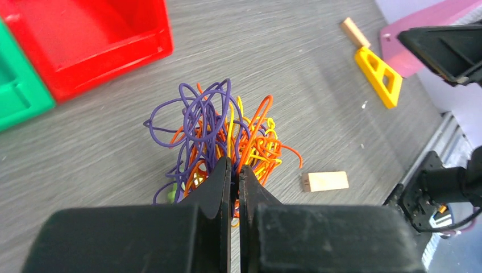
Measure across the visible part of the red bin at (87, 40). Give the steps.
True span ≈ 12.1 cm
Edges: (24, 51), (171, 51)
Apparent span = 171 − 24 = 147 px
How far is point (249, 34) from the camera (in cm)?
36.4
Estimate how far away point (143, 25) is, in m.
0.25
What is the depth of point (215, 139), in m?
0.15
